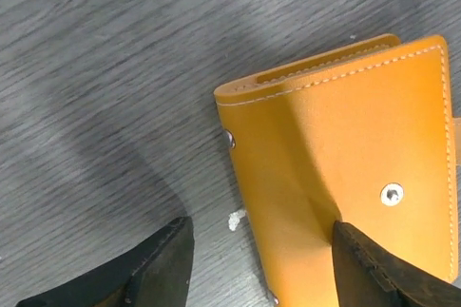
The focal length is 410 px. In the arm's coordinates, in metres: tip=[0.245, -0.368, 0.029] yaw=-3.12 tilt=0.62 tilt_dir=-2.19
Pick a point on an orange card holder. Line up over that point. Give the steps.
Orange card holder: pixel (350, 139)
Spot straight below the gripper: (259, 228)
Gap right in the picture ≈ 0.030 m
Gap up in the picture ≈ 0.032 m
Picture right, in the arm's axes = (cos(yaw), sin(yaw)) = (cos(-3.12), sin(-3.12)) = (-1.000, -0.022)
Picture up, in the arm's axes = (-sin(yaw), cos(yaw)) = (0.022, -1.000)
Move = gap right × picture right + gap up × picture up = 0.030 × (-1.000, -0.022) + 0.032 × (0.022, -1.000) = (-0.029, -0.033) m
Target = tip + move = (0.245, -0.368) + (-0.029, -0.033) = (0.216, -0.401) m
Length of the move = √((-0.029)² + (-0.033)²) = 0.044 m
Already lined up (within 0.02 m)? 0.044 ≥ 0.02, so no
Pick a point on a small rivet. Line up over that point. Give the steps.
Small rivet: pixel (393, 190)
Spot straight below the gripper: (259, 228)
Gap right in the picture ≈ 0.048 m
Gap up in the picture ≈ 0.012 m
Picture right, in the arm's axes = (cos(yaw), sin(yaw)) = (cos(-3.12), sin(-3.12)) = (-1.000, -0.022)
Picture up, in the arm's axes = (-sin(yaw), cos(yaw)) = (0.022, -1.000)
Move = gap right × picture right + gap up × picture up = 0.048 × (-1.000, -0.022) + 0.012 × (0.022, -1.000) = (-0.048, -0.013) m
Target = tip + move = (0.245, -0.368) + (-0.048, -0.013) = (0.197, -0.381) m
Length of the move = √((-0.048)² + (-0.013)²) = 0.050 m
Already lined up (within 0.02 m)? 0.050 ≥ 0.02, so no
